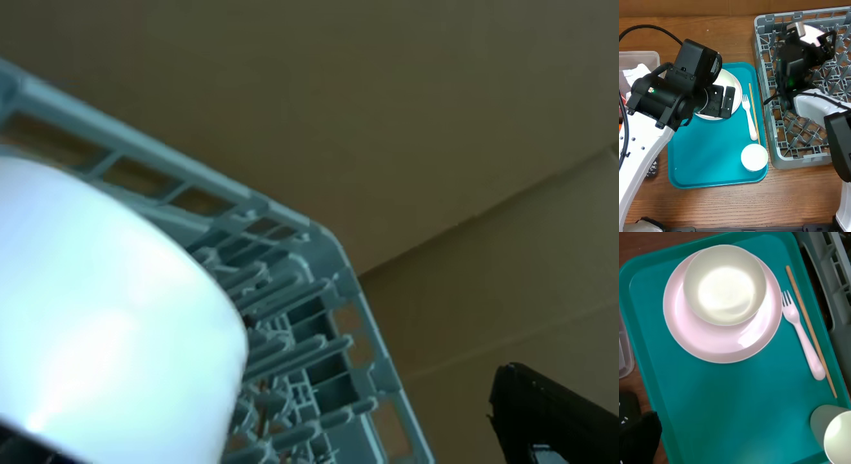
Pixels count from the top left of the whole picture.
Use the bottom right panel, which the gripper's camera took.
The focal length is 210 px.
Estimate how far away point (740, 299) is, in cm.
34.5
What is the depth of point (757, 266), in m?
0.335
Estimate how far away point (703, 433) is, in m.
0.337
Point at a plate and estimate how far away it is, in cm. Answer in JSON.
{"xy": [715, 342], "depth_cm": 33.9}
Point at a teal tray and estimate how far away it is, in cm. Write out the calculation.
Position in the image: (715, 406)
Endpoints: (644, 382), (825, 326)
Span in the image = sqrt((825 - 644)^2 + (382 - 326)^2) = 189 px
Actual span: about 30.1 cm
Distance from the camera = focal length * actual span / span in the image = 210 * 30.1 / 189 = 33.4 cm
